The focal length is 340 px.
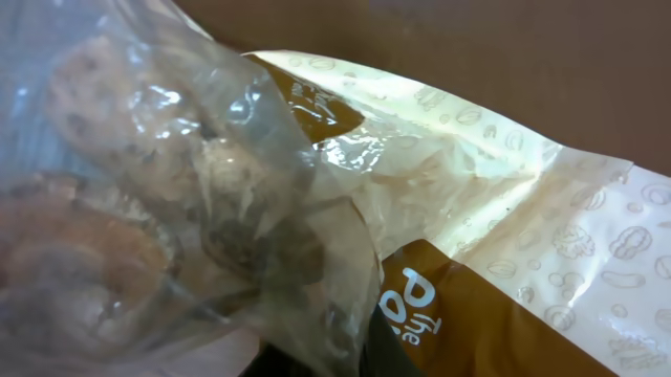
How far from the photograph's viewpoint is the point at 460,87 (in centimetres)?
41.1

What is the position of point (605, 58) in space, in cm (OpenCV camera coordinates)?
(26.2, -12.4, 32.3)

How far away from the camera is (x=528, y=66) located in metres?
0.358

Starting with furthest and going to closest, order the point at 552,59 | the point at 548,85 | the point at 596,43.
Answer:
1. the point at 548,85
2. the point at 552,59
3. the point at 596,43

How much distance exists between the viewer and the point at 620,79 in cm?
33.9

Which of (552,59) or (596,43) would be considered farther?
(552,59)

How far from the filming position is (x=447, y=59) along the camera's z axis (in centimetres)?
38.0

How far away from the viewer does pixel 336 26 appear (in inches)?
15.07

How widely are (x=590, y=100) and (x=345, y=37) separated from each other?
282mm

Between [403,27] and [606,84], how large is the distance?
21.8 centimetres

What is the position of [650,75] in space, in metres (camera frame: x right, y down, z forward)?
(0.307, -0.107, 0.326)

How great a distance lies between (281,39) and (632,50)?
1.189 ft

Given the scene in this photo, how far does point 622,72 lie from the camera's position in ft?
1.091

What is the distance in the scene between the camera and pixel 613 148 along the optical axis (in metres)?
0.428

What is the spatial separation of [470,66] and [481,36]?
42 millimetres

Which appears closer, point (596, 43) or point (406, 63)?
point (596, 43)

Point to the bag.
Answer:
(210,199)

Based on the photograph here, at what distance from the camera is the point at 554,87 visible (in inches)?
14.64
